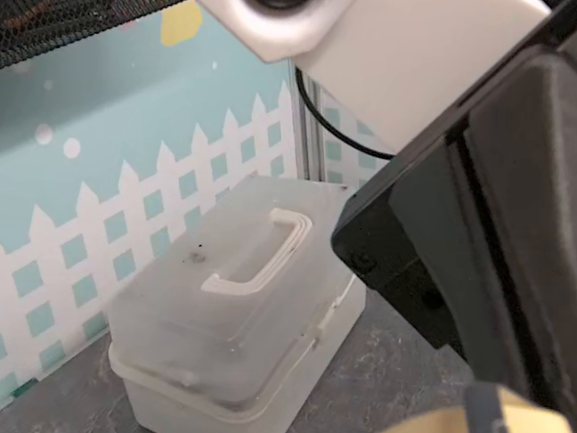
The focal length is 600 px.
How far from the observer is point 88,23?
0.42m

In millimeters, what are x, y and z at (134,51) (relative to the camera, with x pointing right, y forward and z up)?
(-181, 665, 179)

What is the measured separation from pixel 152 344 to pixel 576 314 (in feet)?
1.42

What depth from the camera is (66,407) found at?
22.45 inches

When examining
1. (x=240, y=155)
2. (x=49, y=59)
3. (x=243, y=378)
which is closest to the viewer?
(x=243, y=378)

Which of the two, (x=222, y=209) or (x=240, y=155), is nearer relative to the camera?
(x=222, y=209)

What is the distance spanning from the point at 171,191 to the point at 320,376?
303 millimetres

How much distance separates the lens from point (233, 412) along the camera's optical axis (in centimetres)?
46.7

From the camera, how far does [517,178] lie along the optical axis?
0.12 meters

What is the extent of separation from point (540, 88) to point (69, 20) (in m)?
0.37

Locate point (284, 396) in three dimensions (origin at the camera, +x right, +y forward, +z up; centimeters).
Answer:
(-0.7, 50.5, -13.9)

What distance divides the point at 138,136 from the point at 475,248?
625 millimetres

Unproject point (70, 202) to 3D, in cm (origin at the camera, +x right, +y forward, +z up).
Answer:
(-24.5, 63.6, 1.5)

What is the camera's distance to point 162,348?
485 mm

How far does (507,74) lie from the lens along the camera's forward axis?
131 millimetres

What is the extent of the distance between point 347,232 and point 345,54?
4.7 centimetres

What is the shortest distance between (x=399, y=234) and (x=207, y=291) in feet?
1.15

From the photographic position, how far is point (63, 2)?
0.40 m

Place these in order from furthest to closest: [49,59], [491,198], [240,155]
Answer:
[240,155], [49,59], [491,198]

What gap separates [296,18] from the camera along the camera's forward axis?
13.7 cm

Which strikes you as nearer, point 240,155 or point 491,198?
point 491,198

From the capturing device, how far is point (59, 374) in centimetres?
61.0

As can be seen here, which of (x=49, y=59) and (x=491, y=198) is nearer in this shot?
(x=491, y=198)
